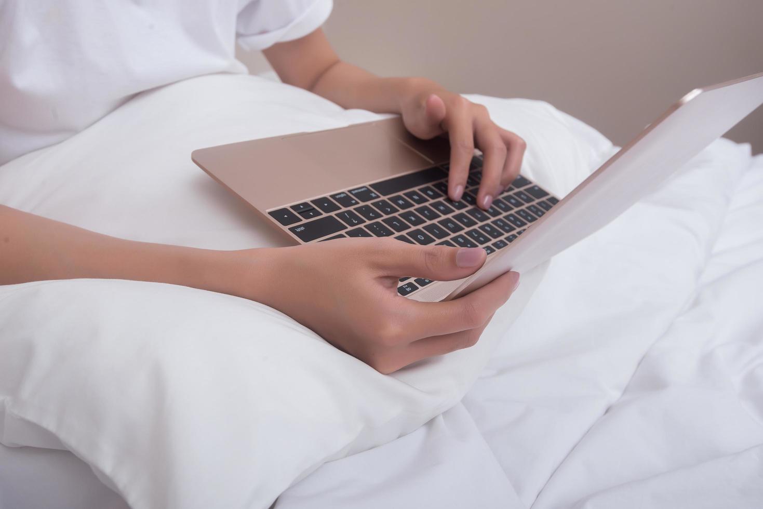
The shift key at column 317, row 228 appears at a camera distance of 0.523 m.
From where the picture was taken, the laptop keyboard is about 0.579 m away.
